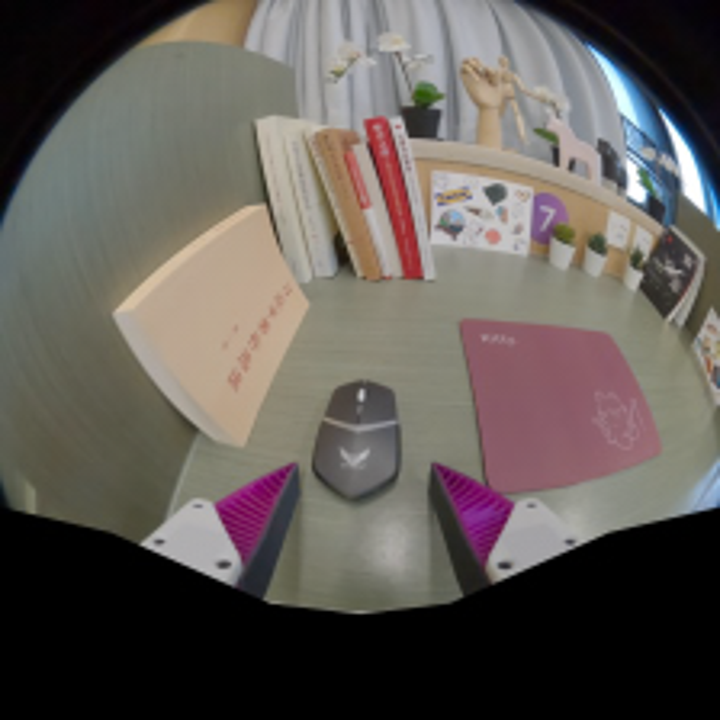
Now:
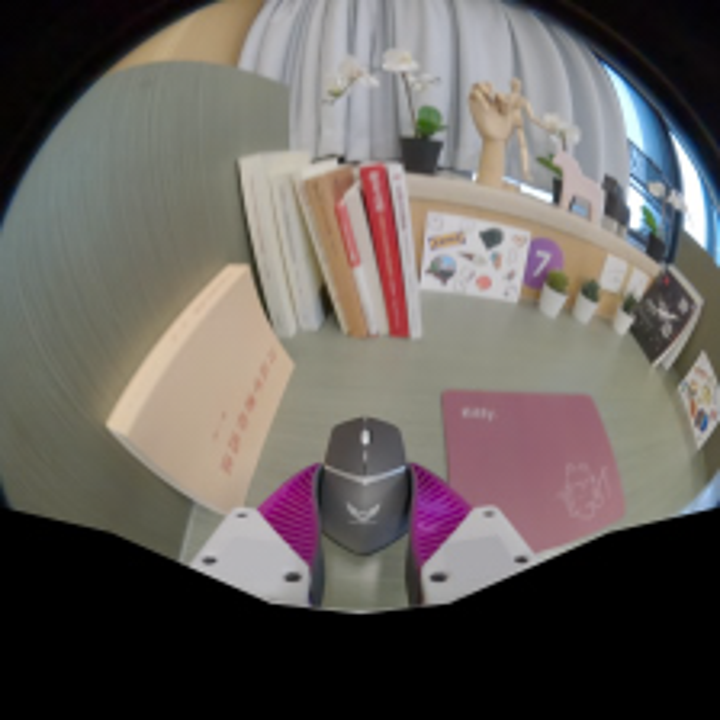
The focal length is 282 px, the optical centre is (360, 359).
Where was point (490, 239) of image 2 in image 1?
[494, 194]
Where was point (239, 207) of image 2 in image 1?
[256, 160]
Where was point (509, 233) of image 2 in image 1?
[512, 188]
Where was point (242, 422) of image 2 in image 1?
[255, 342]
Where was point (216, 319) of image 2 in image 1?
[234, 239]
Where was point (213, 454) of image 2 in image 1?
[222, 364]
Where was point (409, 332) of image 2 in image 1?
[423, 273]
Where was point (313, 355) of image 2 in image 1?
[328, 296]
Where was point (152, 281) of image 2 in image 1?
[177, 199]
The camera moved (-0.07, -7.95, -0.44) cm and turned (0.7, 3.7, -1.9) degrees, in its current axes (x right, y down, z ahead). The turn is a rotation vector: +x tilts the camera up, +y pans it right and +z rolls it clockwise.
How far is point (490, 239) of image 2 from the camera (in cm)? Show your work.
Same point in image 1: (494, 194)
Lens distortion: too large to triangulate
Depth by eye ≈ 45.2 cm
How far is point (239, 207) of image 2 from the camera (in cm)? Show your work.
Same point in image 1: (256, 160)
Lens distortion: too large to triangulate
Depth by eye ≈ 27.7 cm
